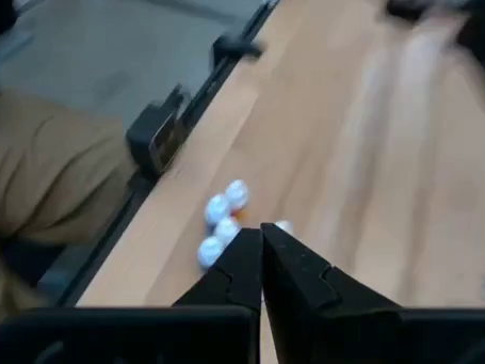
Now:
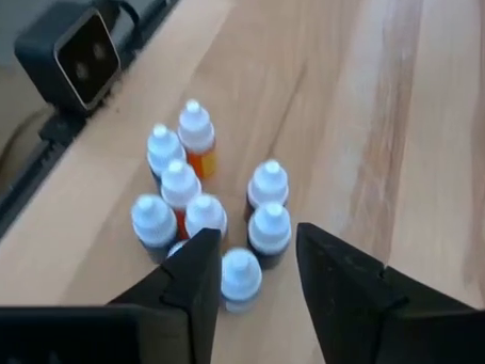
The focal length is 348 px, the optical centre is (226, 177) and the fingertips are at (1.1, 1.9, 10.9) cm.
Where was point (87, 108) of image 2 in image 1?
[161, 171]
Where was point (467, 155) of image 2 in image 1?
[410, 219]
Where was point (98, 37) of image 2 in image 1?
[173, 127]
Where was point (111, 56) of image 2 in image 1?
[178, 136]
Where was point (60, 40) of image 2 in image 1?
[155, 134]
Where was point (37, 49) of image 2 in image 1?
[141, 138]
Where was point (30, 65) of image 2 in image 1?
[135, 146]
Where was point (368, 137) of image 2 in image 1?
[345, 202]
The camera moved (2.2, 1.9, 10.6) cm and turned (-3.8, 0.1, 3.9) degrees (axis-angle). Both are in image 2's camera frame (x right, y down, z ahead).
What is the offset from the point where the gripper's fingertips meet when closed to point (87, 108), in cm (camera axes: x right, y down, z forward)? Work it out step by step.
Same point in image 1: (161, 171)
Lens distortion: small
Corrected for the turn = (161, 171) rotated by (3.8, -0.1, -3.9) degrees = (159, 152)
Shift in x = 159 - 87 = 72 px
Pixels from centre = 159 - 226 = -67 px
Depth = (focal length · move right - pixels from centre · move ahead) / shift = (348 · 2.2 - (-67) · 10.6) / 72 = (765.6 - (-710.2)) / 72 = 1475.8 / 72 = 20.5 cm
Right of the camera = (x - centre x) · depth / focal length = (87 - 226) · 20.5 / 348 = -8.2 cm
Down from the camera = (y - centre y) · depth / focal length = (108 - 177) · 20.5 / 348 = -4.1 cm
Offset = (right, down, depth) - fingertips = (-8.2, -4.1, 20.5) - (1.1, 1.9, 10.9) = (-9.3, -6.0, 9.6) cm
Would closing now pinch that exact spot? no
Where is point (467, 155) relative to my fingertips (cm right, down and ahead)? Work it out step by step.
Same point in image 1: (410, 219)
Lens distortion: small
Corrected for the turn = (410, 219) rotated by (3.8, -0.1, -3.9) degrees = (410, 183)
Shift in x = 410 - 467 = -57 px
Pixels from centre = 410 - 226 = 184 px
Depth = (focal length · move right - pixels from centre · move ahead) / shift = (348 · 2.2 - 184 · 10.6) / (-57) = (765.6 - 1950.4) / (-57) = -1184.8 / (-57) = 20.8 cm
Right of the camera ≈ 14.6 cm
Down from the camera ≈ -1.3 cm
Offset = (right, down, depth) - fingertips = (14.6, -1.3, 20.8) - (1.1, 1.9, 10.9) = (13.5, -3.2, 9.9) cm
Would closing now pinch that exact spot? no
